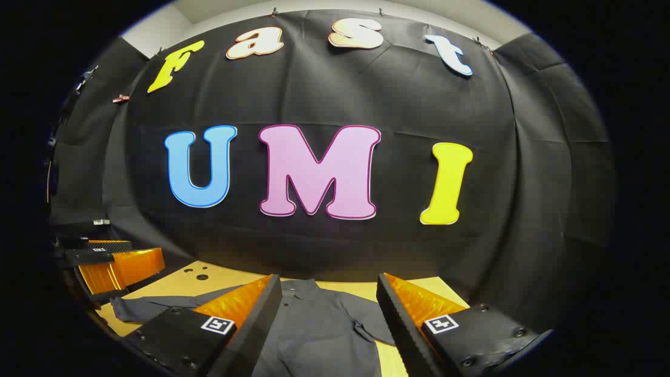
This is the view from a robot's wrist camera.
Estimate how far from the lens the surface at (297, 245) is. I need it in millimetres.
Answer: 635mm
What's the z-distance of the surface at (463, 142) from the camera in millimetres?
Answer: 581mm
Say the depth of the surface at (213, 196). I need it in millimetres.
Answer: 562mm
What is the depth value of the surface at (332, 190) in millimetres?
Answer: 600mm
